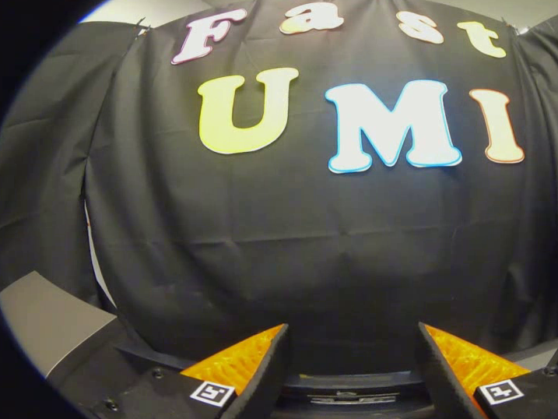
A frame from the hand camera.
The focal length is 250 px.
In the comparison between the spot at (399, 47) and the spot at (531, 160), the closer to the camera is the spot at (531, 160).
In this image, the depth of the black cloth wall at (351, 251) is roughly 622 millimeters.
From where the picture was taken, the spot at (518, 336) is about 451 millimeters away.
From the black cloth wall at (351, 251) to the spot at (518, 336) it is 701 millimeters.
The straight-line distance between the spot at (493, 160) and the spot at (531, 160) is 152 millimeters.
